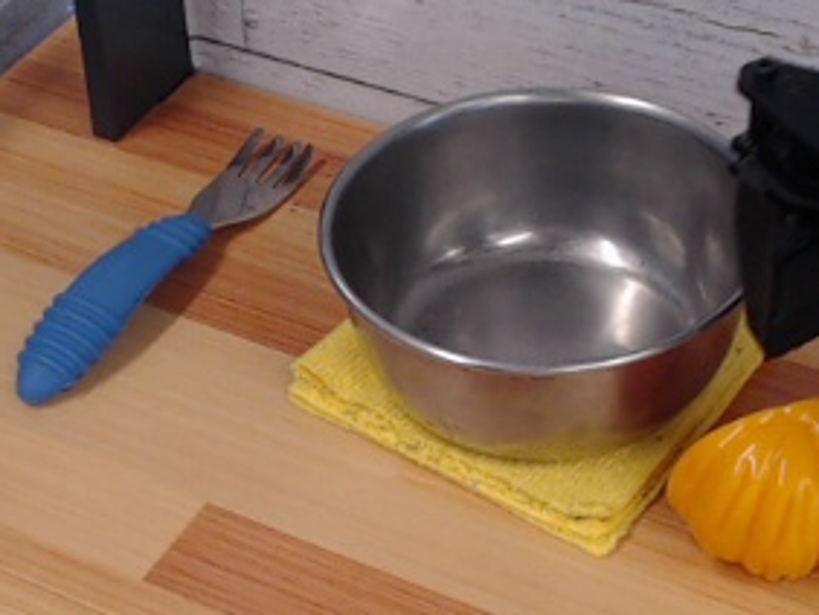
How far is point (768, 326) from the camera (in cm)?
42.4
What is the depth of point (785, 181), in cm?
39.8
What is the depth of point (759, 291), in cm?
41.8
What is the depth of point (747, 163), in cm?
40.0
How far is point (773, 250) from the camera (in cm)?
40.4
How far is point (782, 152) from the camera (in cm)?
39.8
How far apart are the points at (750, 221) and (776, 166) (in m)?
0.015
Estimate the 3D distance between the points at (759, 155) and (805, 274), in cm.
3.4
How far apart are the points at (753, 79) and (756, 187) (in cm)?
2.4
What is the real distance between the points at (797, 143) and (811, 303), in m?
0.047
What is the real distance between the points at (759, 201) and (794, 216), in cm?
0.9
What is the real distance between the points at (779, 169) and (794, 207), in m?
0.009
